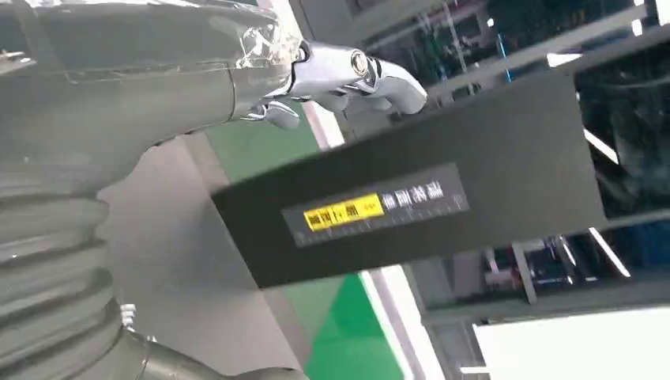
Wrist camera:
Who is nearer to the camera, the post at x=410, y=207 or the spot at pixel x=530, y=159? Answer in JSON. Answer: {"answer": "spot at pixel x=530, y=159"}
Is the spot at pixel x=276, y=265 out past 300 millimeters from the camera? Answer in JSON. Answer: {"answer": true}
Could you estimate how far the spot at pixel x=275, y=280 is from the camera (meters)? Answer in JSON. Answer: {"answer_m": 0.452}
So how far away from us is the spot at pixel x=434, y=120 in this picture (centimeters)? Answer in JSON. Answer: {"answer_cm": 31.4}
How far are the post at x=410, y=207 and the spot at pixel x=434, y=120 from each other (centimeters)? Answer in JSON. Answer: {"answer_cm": 9.1}
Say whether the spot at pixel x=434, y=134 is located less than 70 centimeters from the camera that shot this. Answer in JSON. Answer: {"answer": true}
